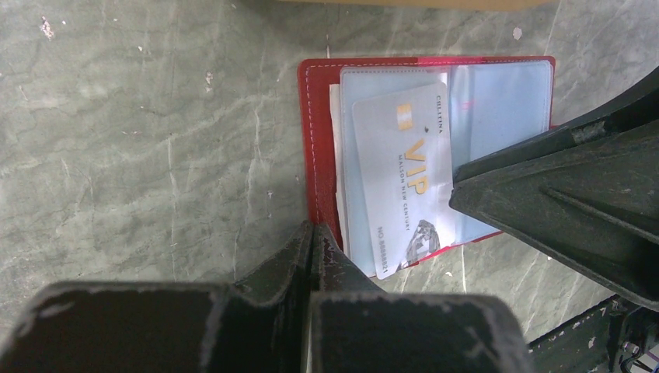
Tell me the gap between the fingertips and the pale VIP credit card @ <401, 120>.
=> ~64mm
